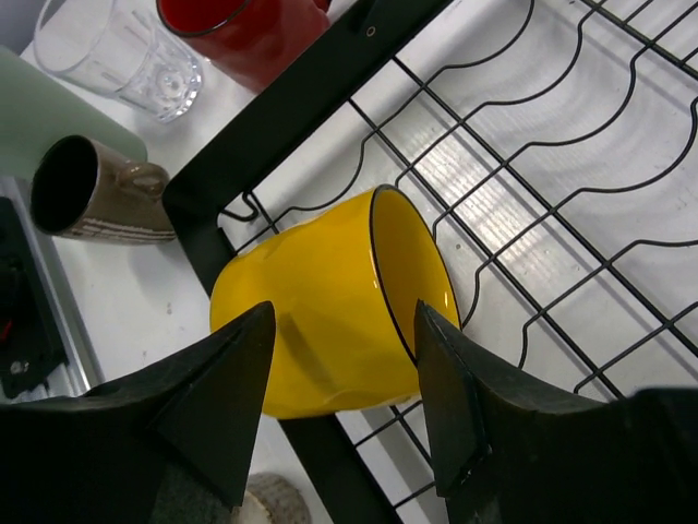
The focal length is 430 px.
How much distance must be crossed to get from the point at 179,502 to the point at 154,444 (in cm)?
1.9

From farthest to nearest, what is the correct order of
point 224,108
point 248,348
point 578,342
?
1. point 224,108
2. point 578,342
3. point 248,348

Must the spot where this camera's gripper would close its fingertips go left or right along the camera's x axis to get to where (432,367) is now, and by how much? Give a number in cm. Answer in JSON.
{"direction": "right", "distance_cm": 2.4}

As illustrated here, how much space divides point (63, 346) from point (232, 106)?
0.820 feet

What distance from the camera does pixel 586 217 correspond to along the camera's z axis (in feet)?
0.748

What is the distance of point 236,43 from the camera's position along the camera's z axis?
25.5 cm

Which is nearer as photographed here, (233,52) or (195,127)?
(233,52)

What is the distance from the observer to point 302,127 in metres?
0.273

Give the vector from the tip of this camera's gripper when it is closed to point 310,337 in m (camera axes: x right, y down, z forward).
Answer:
(-0.012, 0.010, 0.004)

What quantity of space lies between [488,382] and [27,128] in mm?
325

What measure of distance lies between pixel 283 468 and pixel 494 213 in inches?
8.09

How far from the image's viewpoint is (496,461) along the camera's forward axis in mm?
60

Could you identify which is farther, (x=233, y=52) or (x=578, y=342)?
(x=233, y=52)

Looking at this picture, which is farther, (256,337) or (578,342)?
(578,342)

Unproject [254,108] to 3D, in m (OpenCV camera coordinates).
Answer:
(-0.058, -0.084, 0.239)

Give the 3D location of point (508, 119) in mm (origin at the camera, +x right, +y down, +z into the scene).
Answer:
(90, -83, 254)

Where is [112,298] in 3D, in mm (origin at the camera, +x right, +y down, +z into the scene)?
(-206, 33, 357)

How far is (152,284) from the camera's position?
342mm

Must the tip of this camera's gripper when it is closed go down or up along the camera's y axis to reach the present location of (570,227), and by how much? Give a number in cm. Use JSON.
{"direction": "up", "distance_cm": 3.5}

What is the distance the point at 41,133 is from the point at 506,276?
311 mm

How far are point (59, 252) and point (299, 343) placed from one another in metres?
0.354

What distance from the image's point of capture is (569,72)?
24.4 centimetres

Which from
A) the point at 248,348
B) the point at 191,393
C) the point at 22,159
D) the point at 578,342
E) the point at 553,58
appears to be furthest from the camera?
the point at 22,159

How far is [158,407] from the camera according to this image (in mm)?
65

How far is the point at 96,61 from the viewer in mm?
292

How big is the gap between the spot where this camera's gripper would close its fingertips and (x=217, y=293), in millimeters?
63

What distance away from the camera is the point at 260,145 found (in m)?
0.265
